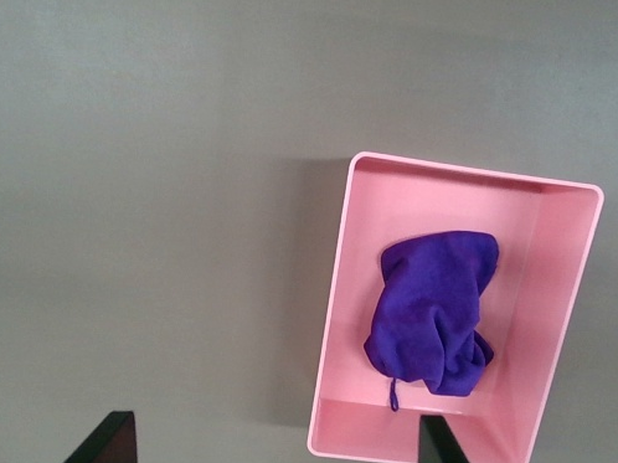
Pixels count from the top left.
**Question:** Estimate the true distance between the surface at (x=250, y=461) and the surface at (x=529, y=284).
**Answer:** Around 41.6 cm.

**Question:** Is the surface at (x=593, y=394) or the surface at (x=457, y=36) the nearer one?
**Answer:** The surface at (x=457, y=36).

**Question:** Distance of the surface at (x=532, y=185) from the lens?
**Answer:** Around 53.9 cm.

**Question:** Between the surface at (x=457, y=36) and the surface at (x=156, y=380), what's the distance?
**Answer:** Around 53.0 cm.

**Question:** How far does the camera sit from the surface at (x=272, y=26)?
**Answer:** Around 51.1 cm.

**Question:** the depth at the surface at (x=156, y=380)?
**Answer:** Around 59.5 cm.

